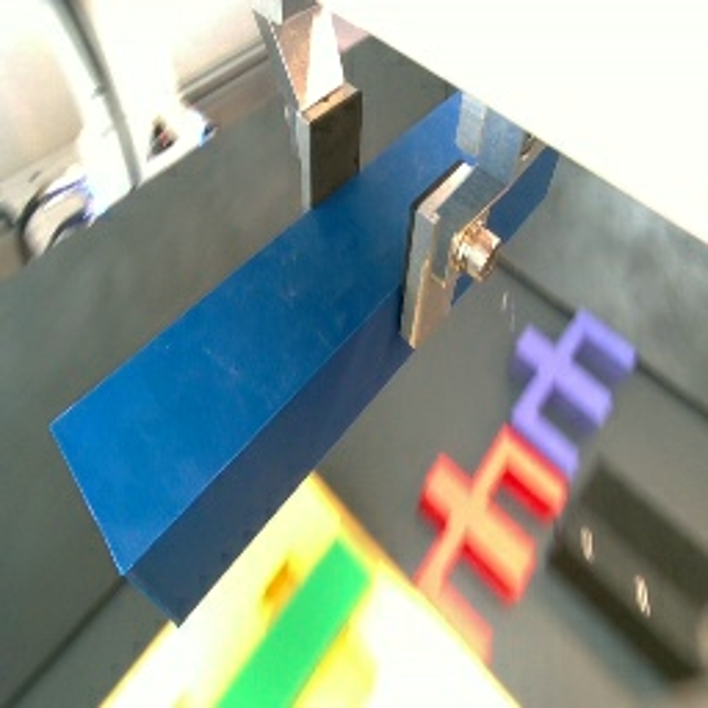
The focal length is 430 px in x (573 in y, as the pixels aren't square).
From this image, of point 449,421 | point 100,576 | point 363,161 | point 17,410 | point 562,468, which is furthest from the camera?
point 363,161

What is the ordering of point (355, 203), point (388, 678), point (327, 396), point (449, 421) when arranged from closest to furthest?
point (327, 396)
point (355, 203)
point (388, 678)
point (449, 421)

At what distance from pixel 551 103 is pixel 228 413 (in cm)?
8.9

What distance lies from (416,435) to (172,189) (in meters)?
0.301

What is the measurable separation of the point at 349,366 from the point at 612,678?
1.200 ft

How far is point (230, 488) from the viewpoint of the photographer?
11.3 cm

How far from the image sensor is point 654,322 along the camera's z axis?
1.609ft

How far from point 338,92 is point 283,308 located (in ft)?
0.197

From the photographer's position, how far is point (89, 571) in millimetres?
367

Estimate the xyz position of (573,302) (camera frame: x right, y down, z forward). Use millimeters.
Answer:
(282, -50, 532)

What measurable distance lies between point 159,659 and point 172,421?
26.1 centimetres

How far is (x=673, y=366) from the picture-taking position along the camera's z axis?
481 mm

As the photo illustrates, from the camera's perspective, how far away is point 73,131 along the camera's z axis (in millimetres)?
783

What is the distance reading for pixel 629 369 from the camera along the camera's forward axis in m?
0.471

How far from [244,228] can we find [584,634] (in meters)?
0.421

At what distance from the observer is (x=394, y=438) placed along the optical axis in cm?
45.5

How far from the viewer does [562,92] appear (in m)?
0.063

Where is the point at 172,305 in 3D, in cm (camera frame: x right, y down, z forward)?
(-16.1, -3.6, 40.3)

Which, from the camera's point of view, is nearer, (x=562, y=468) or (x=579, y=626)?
(x=579, y=626)

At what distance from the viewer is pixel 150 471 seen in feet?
0.348

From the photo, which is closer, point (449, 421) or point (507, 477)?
point (507, 477)

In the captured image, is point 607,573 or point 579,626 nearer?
point 607,573

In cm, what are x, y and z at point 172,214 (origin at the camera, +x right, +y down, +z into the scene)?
(-16.1, -10.0, 40.2)
